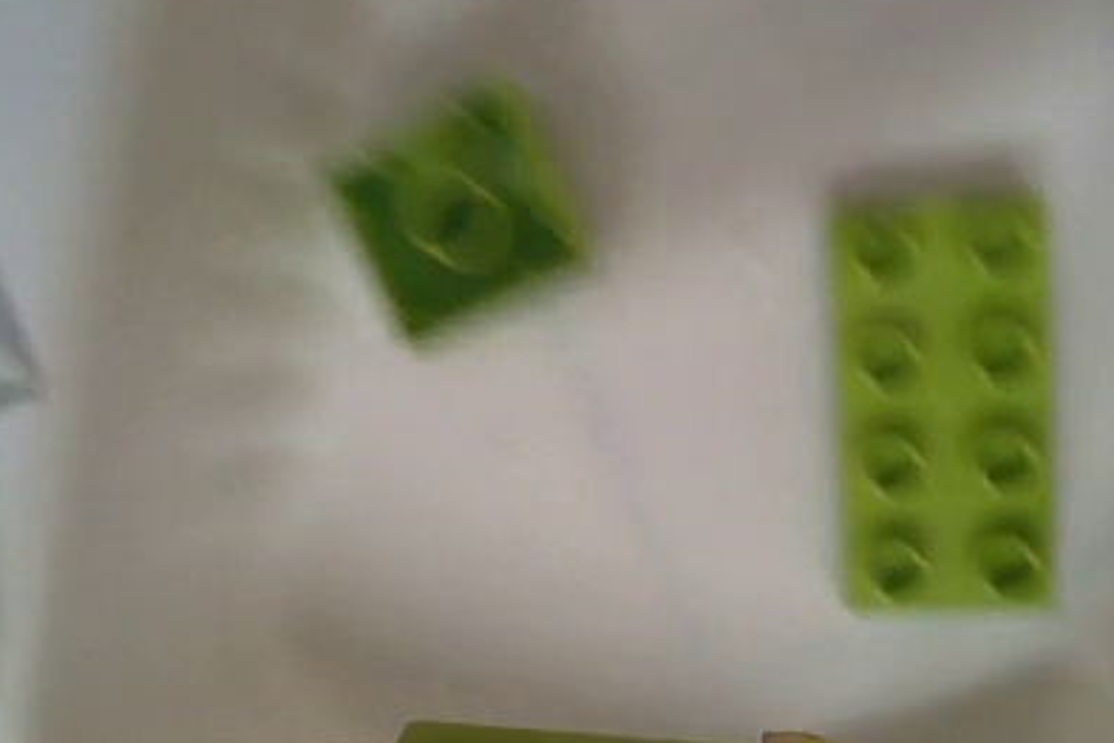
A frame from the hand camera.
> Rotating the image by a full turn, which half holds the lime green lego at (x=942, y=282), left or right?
Right
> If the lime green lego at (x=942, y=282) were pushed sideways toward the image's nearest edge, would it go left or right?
Right
